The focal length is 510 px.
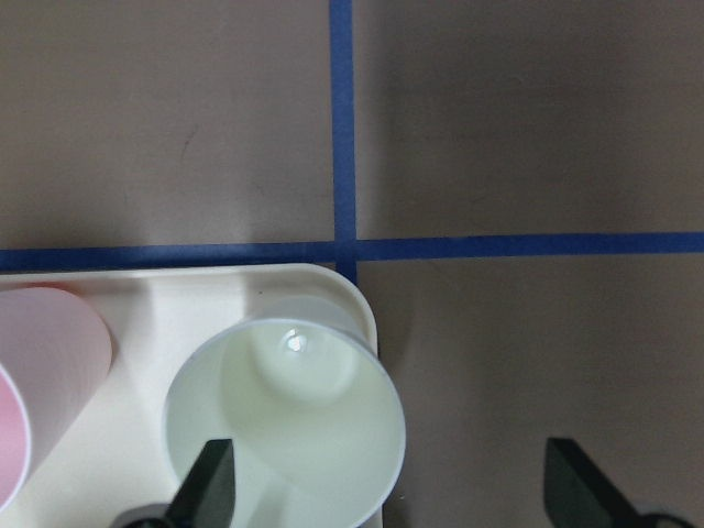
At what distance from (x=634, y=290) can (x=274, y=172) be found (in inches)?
7.04

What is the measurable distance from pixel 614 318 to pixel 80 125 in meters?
0.262

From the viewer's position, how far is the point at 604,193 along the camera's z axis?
0.236m

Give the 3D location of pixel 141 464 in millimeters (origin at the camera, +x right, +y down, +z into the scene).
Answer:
(-105, 98, 250)

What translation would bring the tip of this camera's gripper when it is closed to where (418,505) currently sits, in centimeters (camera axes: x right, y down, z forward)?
(2.0, 6.4, 9.9)

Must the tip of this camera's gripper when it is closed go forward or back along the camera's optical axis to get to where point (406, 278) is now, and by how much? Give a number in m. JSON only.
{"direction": "forward", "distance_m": 0.080}

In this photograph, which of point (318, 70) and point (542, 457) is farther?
point (542, 457)

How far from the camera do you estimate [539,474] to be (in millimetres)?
258

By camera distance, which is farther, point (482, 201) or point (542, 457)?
point (542, 457)

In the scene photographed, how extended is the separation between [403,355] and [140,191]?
14.4cm

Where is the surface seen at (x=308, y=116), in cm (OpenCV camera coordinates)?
(-2.1, -6.7, 22.7)

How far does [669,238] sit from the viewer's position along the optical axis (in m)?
0.240

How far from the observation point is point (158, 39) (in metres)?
0.220

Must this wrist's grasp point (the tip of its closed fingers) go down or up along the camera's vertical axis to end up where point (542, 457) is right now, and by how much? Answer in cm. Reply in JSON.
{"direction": "down", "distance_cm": 3.9}

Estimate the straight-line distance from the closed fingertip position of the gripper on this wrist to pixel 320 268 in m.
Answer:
0.094

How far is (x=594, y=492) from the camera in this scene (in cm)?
11.6

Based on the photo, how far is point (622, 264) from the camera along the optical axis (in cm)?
24.1

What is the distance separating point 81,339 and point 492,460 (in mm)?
199

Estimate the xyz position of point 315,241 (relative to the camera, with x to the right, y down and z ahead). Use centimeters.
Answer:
(-1.8, -1.1, 23.6)

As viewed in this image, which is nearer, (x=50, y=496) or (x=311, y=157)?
(x=311, y=157)

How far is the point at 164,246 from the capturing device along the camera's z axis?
0.235 metres

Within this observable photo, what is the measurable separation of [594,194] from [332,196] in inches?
4.76

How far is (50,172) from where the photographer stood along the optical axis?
22.8cm

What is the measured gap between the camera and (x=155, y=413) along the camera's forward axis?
24.6cm

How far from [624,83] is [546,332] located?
0.119 meters
